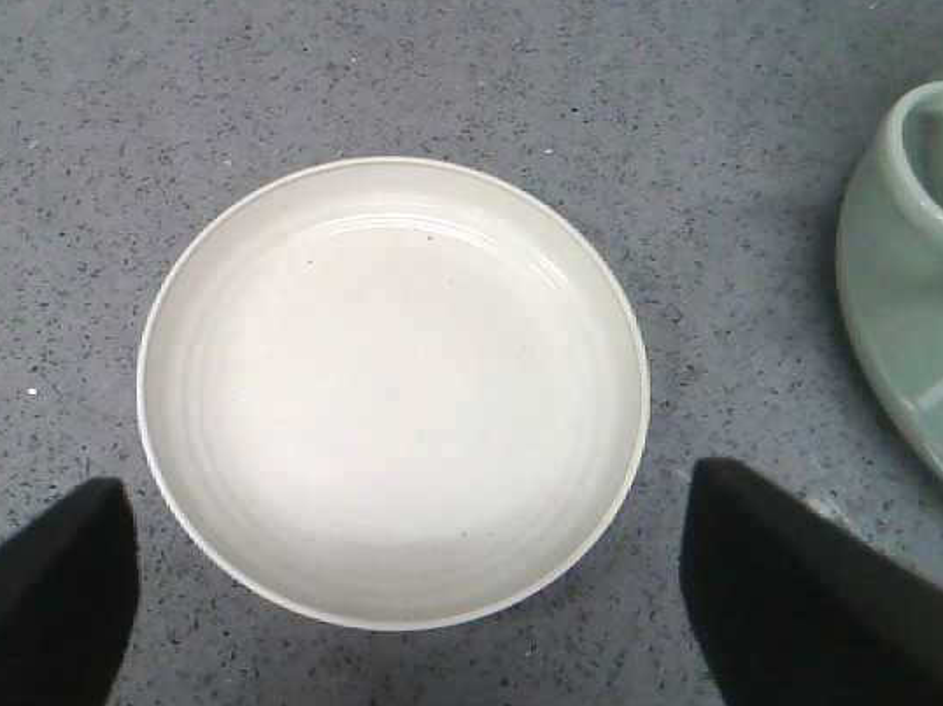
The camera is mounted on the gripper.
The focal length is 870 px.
the bare white plate at <395, 384> span across: 19 centimetres
